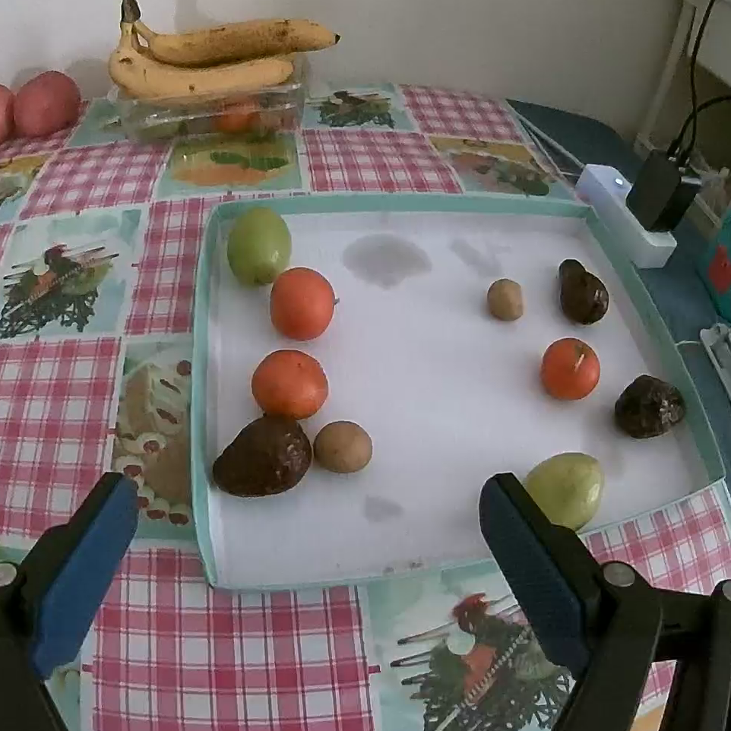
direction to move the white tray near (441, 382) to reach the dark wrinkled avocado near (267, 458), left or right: left
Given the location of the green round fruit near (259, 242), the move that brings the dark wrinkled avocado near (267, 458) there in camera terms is 1.0 centimetres left, 11.0 centimetres up and 6.7 centimetres forward.
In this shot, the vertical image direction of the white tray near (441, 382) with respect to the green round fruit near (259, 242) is down.
